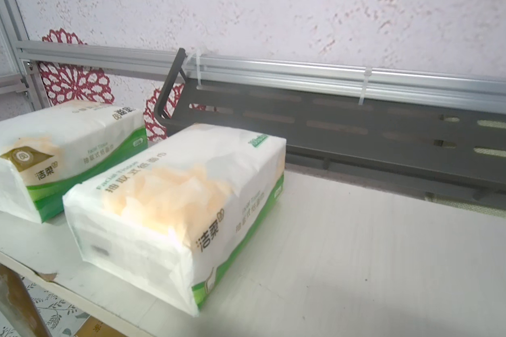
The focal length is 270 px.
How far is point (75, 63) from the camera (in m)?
0.520
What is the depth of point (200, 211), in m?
0.133
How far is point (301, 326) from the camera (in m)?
0.145
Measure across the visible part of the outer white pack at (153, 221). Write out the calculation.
Real size ~ 12.3 cm
Opposite edges: (116, 275), (219, 127)
Apparent size = sqrt((219 - 116)**2 + (275 - 127)**2) = 180 px
